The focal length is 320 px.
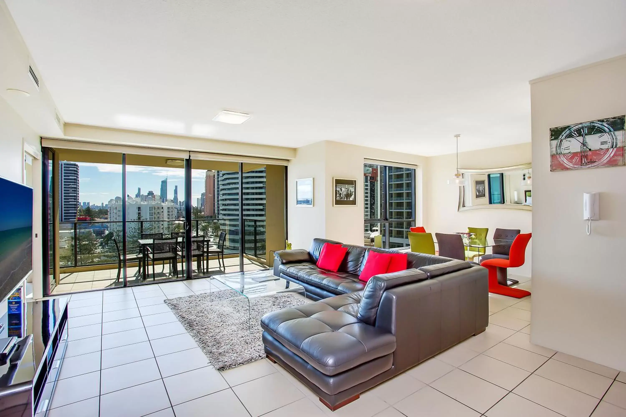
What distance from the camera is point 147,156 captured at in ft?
18.1

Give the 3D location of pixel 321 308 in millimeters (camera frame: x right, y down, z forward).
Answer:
(73, 909, 2863)

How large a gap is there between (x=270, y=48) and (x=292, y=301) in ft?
10.6

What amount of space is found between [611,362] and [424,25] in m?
3.10

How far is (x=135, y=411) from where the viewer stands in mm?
2076

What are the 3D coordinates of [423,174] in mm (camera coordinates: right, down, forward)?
(2655, -811, 7590)

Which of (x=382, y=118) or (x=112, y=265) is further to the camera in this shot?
(x=112, y=265)

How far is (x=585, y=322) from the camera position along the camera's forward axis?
277 cm

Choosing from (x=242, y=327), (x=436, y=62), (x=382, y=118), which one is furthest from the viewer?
(x=382, y=118)

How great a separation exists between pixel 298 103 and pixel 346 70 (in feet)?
3.29

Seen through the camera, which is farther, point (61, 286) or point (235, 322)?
point (61, 286)

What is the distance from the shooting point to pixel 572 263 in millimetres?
2846

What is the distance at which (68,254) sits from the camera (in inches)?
198

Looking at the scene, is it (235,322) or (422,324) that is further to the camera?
(235,322)

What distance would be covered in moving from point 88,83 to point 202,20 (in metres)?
1.75

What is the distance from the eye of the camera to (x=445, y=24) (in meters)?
2.11

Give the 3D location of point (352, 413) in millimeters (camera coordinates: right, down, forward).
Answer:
(253, 1328, 2035)

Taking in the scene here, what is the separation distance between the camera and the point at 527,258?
19.1 ft

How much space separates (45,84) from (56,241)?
2982mm

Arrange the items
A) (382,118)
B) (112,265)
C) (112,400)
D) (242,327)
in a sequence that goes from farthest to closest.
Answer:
(112,265) > (382,118) > (242,327) > (112,400)

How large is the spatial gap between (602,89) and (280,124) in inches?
139

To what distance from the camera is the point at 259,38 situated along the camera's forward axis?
228 centimetres

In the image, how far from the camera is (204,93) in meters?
3.35
